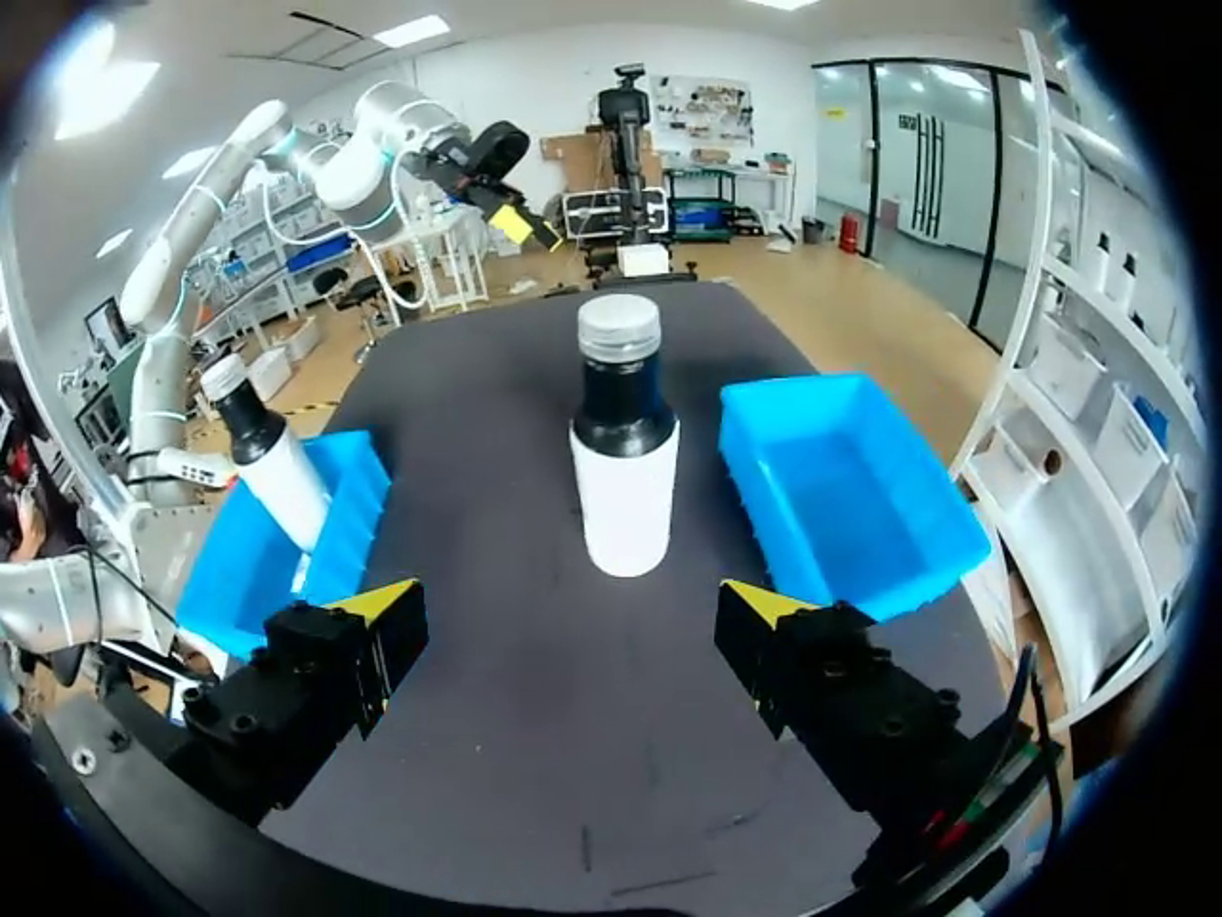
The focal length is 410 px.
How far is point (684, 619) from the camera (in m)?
0.264
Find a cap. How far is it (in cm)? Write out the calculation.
Pixel: (617, 325)
Opposite edges: (579, 328), (659, 328)
Span in the image = 659 − 579 = 80 px
Physical span ≈ 3.8 cm
Depth = focal length × physical span / span in the image = 410 × 3.8 / 80 = 19.5 cm
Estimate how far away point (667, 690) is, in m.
0.227
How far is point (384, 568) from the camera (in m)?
0.312
